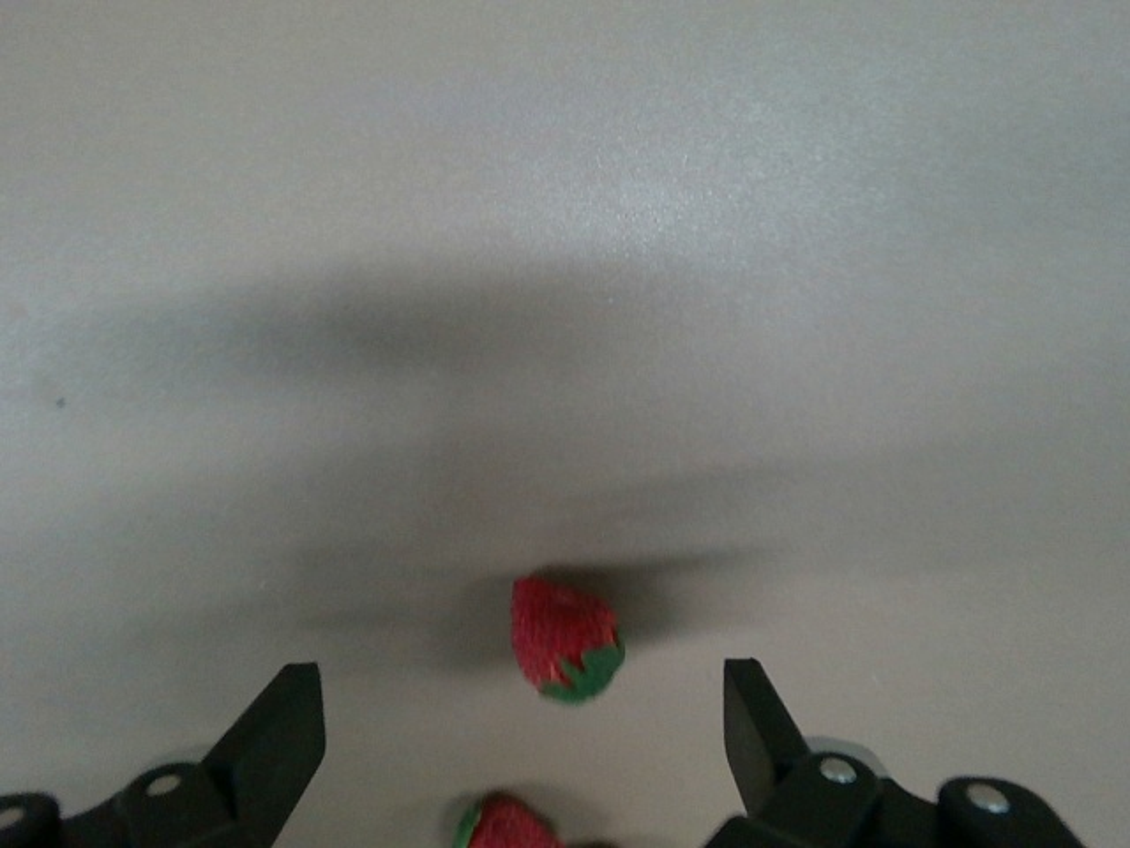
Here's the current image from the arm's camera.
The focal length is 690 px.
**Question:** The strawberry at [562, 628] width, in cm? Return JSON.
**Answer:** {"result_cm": 3.2}

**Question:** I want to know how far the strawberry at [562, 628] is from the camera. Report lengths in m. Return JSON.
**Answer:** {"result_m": 0.196}

